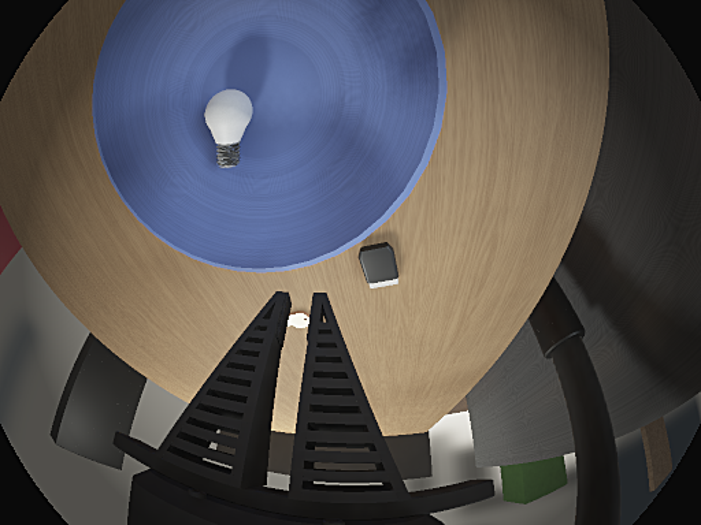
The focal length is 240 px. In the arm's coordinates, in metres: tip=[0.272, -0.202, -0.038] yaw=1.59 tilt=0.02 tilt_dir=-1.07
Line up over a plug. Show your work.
Plug: at (378, 264)
Spot straight below the gripper: (312, 252)
Offset right in the picture ≈ 0.039 m
Offset up in the picture ≈ -0.042 m
Picture right, in the arm's axes = (cos(yaw), sin(yaw)) = (cos(1.59), sin(1.59)) = (-0.019, 1.000)
Picture up, in the arm's axes = (-sin(yaw), cos(yaw)) = (-1.000, -0.019)
Move = offset right * picture right + offset up * picture up = 0.039 * (-0.019, 1.000) + (-0.042) * (-1.000, -0.019) = (0.041, 0.040) m
Target = tip + move = (0.272, -0.202) + (0.041, 0.040) = (0.313, -0.162) m
Length of the move = sqrt(0.041^2 + 0.040^2) = 0.057 m
Already lined up (within 0.02 m)? 0.057 >= 0.02, so no
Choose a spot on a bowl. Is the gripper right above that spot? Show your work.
Bowl: at (303, 137)
Spot straight below the gripper: (312, 252)
Offset right in the picture ≈ -0.008 m
Offset up in the picture ≈ 0.048 m
Picture right, in the arm's axes = (cos(yaw), sin(yaw)) = (cos(1.59), sin(1.59)) = (-0.019, 1.000)
Picture up, in the arm's axes = (-sin(yaw), cos(yaw)) = (-1.000, -0.019)
Move = offset right * picture right + offset up * picture up = -0.008 * (-0.019, 1.000) + 0.048 * (-1.000, -0.019) = (-0.048, -0.009) m
Target = tip + move = (0.272, -0.202) + (-0.048, -0.009) = (0.224, -0.211) m
Length of the move = sqrt((-0.048)^2 + (-0.009)^2) = 0.049 m
Lined up (within 0.02 m)? 0.049 >= 0.02, so no
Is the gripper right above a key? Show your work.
Key: at (299, 319)
Spot straight below the gripper: (312, 252)
Offset right in the picture ≈ -0.032 m
Offset up in the picture ≈ -0.123 m
Picture right, in the arm's axes = (cos(yaw), sin(yaw)) = (cos(1.59), sin(1.59)) = (-0.019, 1.000)
Picture up, in the arm's axes = (-sin(yaw), cos(yaw)) = (-1.000, -0.019)
Move = offset right * picture right + offset up * picture up = -0.032 * (-0.019, 1.000) + (-0.123) * (-1.000, -0.019) = (0.124, -0.030) m
Target = tip + move = (0.272, -0.202) + (0.124, -0.030) = (0.396, -0.232) m
Length of the move = sqrt(0.124^2 + (-0.030)^2) = 0.128 m
Lined up (within 0.02 m)? 0.128 >= 0.02, so no
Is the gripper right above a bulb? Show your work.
Bulb: at (227, 123)
Spot straight below the gripper: (312, 252)
Offset right in the picture ≈ -0.040 m
Offset up in the picture ≈ 0.064 m
Picture right, in the arm's axes = (cos(yaw), sin(yaw)) = (cos(1.59), sin(1.59)) = (-0.019, 1.000)
Picture up, in the arm's axes = (-sin(yaw), cos(yaw)) = (-1.000, -0.019)
Move = offset right * picture right + offset up * picture up = -0.040 * (-0.019, 1.000) + 0.064 * (-1.000, -0.019) = (-0.063, -0.041) m
Target = tip + move = (0.272, -0.202) + (-0.063, -0.041) = (0.209, -0.243) m
Length of the move = sqrt((-0.063)^2 + (-0.041)^2) = 0.075 m
Lined up (within 0.02 m)? 0.075 >= 0.02, so no
